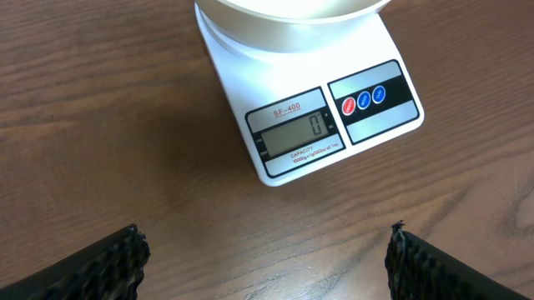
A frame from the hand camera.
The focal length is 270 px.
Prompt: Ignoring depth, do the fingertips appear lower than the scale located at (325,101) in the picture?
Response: yes

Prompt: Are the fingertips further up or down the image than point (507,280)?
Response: up

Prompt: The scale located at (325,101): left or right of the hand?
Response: right

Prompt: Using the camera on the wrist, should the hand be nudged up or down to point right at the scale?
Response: up

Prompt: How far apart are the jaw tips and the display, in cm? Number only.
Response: 13.5

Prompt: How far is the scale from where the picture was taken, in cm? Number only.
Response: 22.1

